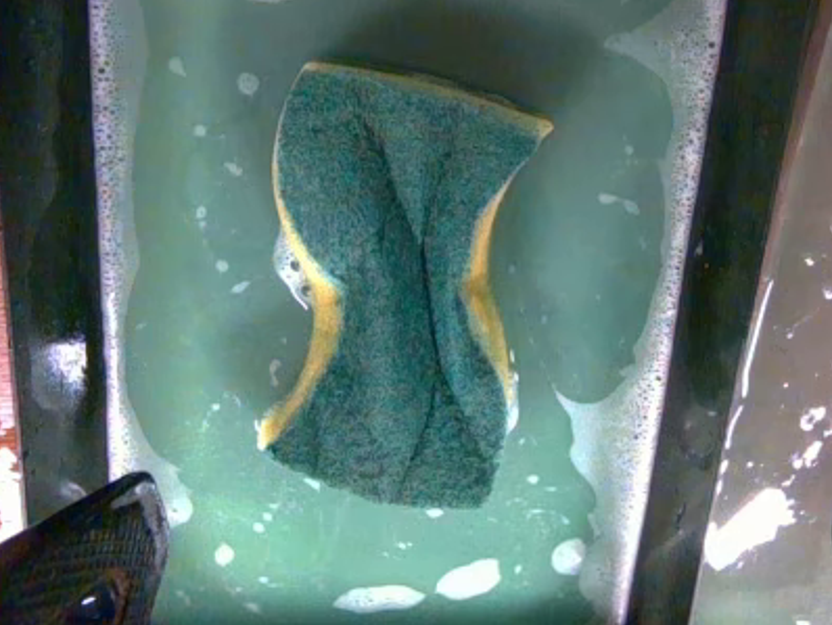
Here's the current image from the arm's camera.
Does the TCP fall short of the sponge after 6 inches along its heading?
No.
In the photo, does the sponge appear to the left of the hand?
Yes.
